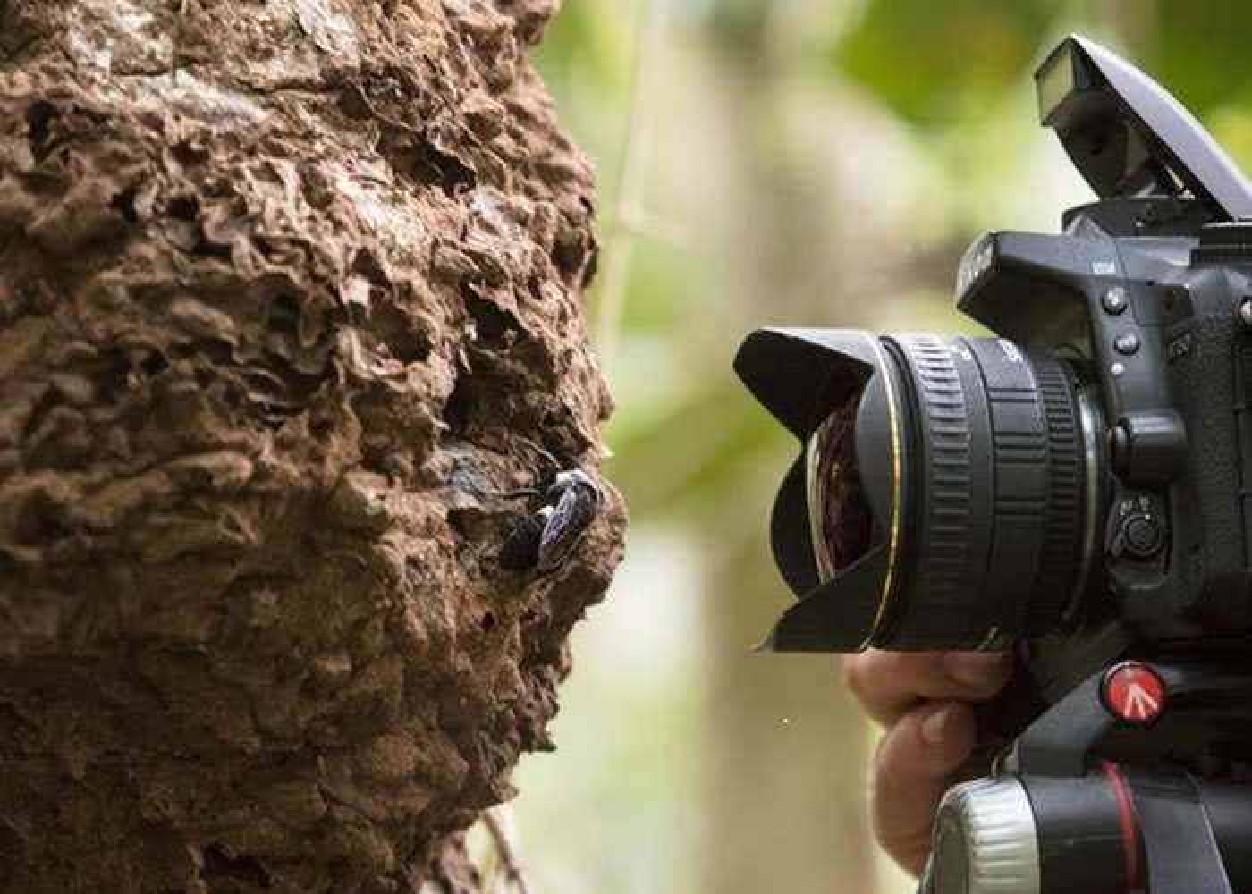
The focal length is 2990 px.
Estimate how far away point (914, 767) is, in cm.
75.8
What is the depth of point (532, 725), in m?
0.68
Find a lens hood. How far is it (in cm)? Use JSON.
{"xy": [803, 408], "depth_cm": 72.5}
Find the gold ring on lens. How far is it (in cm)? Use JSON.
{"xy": [895, 487], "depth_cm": 67.1}
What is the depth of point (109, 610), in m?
0.60
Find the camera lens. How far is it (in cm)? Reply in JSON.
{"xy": [929, 487], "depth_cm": 67.1}
